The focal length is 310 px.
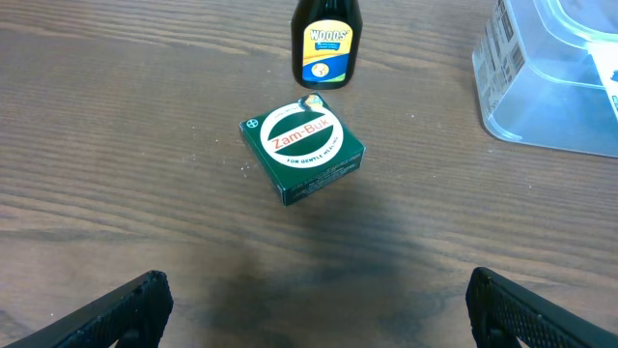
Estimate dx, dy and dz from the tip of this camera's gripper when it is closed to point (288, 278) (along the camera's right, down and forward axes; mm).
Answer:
(-13, 29, 94)

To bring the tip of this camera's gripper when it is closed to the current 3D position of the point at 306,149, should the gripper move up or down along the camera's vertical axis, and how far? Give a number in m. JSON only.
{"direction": "up", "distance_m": 0.050}

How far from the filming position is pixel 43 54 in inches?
11.26

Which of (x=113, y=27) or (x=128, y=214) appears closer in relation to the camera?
(x=128, y=214)

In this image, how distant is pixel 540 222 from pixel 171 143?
271mm

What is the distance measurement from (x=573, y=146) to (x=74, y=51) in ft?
1.419

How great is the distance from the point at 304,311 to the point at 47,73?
298 mm

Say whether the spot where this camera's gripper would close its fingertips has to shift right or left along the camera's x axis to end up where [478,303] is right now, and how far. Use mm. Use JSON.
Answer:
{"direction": "right", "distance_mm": 42}

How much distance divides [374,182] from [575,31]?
0.140 m

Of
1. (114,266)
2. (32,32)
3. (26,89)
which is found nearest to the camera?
(114,266)

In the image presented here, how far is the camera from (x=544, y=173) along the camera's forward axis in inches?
9.22

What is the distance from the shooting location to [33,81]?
10.54 inches

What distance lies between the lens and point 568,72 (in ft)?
0.571

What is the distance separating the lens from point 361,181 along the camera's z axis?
226 millimetres

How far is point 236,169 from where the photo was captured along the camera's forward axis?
0.228 meters

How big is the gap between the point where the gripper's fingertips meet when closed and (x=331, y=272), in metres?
0.102

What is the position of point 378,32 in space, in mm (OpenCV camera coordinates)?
(68, -144, 316)

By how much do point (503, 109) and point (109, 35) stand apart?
35.5 cm

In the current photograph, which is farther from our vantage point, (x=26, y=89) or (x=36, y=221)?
(x=26, y=89)

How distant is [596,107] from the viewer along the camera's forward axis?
0.195 m

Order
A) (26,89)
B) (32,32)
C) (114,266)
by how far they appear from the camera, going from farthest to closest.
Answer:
(32,32) > (26,89) > (114,266)

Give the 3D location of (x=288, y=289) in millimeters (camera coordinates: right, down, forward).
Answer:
(-14, 69, 187)

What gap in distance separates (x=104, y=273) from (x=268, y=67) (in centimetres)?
20.3

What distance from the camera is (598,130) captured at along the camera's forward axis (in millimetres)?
214

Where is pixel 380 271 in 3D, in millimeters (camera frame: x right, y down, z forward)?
(43, 60, 194)

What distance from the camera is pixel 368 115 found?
0.258 metres

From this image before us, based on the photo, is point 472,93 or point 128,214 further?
point 472,93
